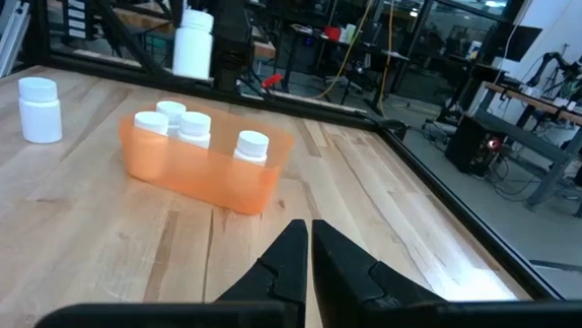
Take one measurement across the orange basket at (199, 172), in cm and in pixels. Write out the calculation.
Real size: about 17.8 cm
Edges: (120, 126), (277, 176)
Apparent size = sqrt((277 - 120)^2 + (176 - 126)^2) = 165 px
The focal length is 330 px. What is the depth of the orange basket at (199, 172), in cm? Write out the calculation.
Distance from the camera = focal length * real size / apparent size = 330 * 17.8 / 165 = 35.6 cm
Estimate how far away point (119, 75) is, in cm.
65.7
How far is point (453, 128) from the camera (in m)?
3.857
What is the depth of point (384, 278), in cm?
6.7
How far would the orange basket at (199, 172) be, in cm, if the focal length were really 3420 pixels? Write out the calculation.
Distance from the camera = focal length * real size / apparent size = 3420 * 17.8 / 165 = 368.9 cm
